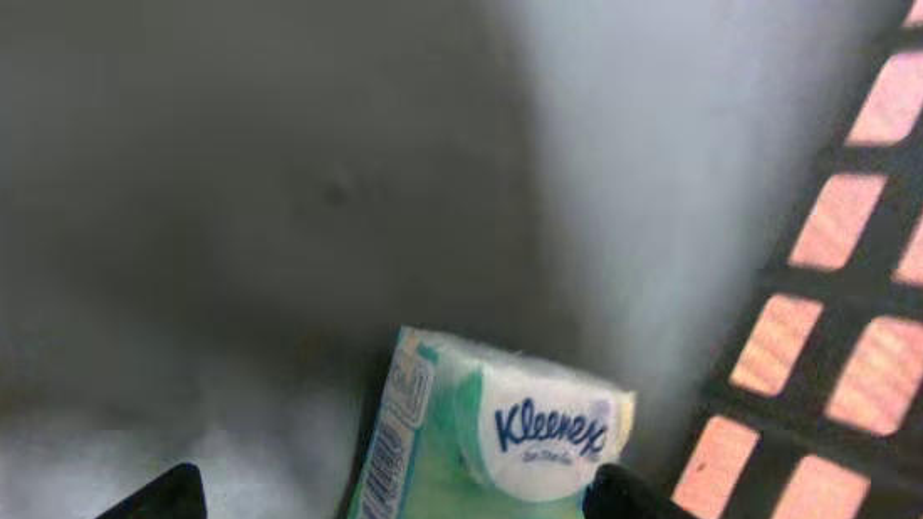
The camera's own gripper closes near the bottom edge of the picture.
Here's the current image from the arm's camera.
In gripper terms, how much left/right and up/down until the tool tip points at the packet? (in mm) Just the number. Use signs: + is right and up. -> [21, 9]
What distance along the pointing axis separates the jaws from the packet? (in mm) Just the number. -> 7
